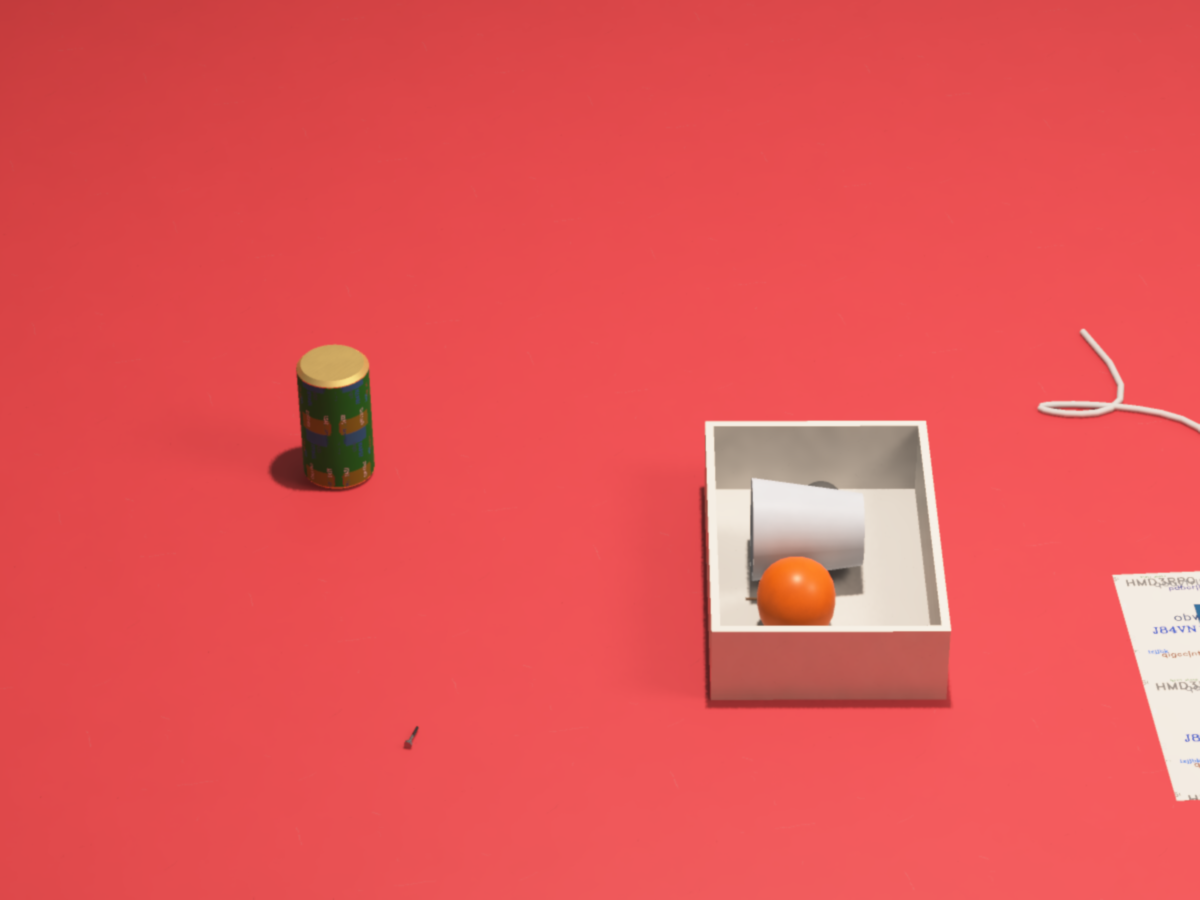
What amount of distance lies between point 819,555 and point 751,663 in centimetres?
15.1

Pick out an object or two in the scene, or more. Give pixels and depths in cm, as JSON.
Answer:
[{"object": "can", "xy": [335, 416], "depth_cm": 306.7}]

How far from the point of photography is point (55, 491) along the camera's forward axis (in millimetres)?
3122

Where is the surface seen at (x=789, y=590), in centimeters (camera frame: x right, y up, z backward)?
(16.2, -12.0, -288.9)

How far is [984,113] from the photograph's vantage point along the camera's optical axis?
3.655 m

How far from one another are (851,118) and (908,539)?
2.438ft

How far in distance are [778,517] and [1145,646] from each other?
336 mm

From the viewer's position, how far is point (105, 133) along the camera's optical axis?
11.931 ft

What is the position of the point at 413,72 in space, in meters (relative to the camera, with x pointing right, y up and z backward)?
(-0.206, 0.417, -3.736)

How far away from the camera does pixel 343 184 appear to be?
354.9 centimetres

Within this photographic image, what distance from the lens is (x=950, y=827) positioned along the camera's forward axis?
9.013 feet

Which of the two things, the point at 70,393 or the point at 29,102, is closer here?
the point at 70,393

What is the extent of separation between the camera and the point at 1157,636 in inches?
115.75

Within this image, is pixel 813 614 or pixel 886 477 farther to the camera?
pixel 886 477

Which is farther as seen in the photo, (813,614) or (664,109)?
(664,109)

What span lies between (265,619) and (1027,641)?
66.5 centimetres

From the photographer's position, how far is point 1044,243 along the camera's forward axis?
135.70 inches

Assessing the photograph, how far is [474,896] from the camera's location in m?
2.687
